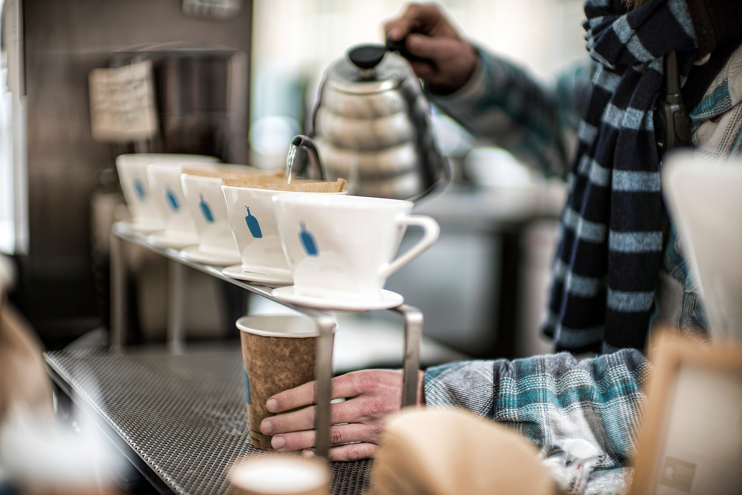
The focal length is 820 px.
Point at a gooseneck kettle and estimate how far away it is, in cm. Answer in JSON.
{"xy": [377, 127], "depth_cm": 91.8}
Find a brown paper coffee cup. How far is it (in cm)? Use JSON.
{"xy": [274, 362], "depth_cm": 68.6}
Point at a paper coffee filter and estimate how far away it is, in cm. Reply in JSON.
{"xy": [284, 186], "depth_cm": 68.8}
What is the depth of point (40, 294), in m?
1.225
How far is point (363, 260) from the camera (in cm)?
61.1
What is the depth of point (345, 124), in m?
0.928
